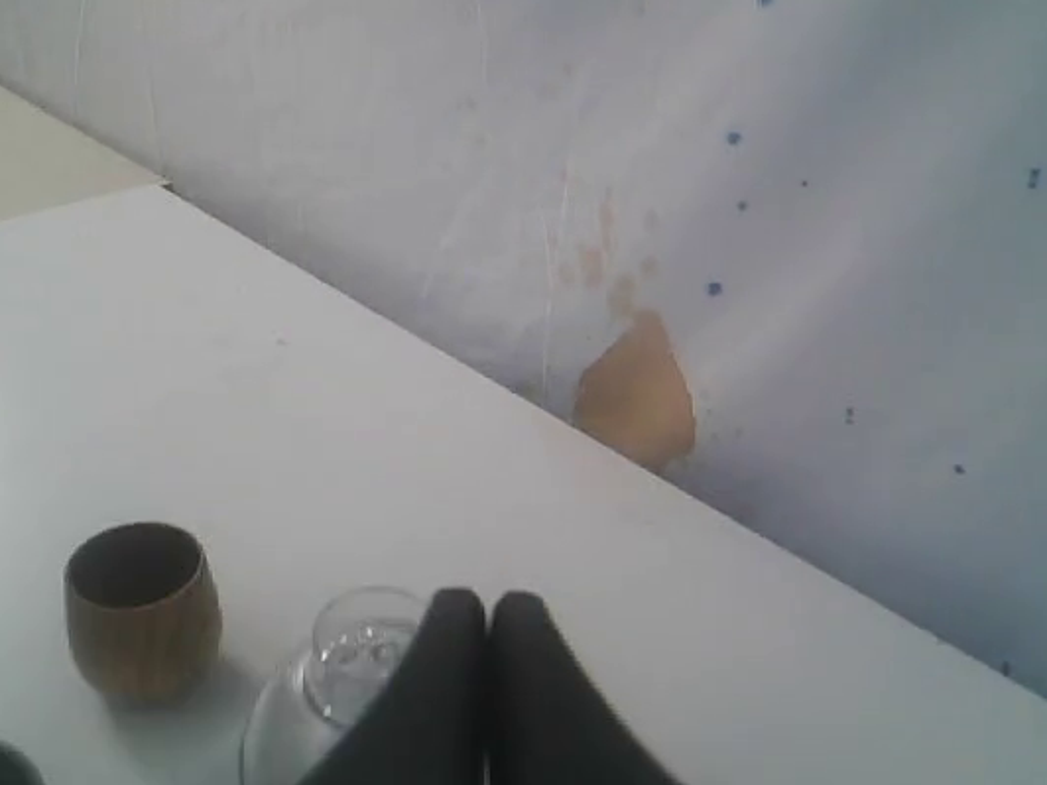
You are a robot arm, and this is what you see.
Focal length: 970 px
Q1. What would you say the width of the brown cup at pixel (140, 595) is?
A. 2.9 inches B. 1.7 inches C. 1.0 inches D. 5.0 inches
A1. A

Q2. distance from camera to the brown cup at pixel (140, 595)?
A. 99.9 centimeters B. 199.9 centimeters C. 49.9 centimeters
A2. C

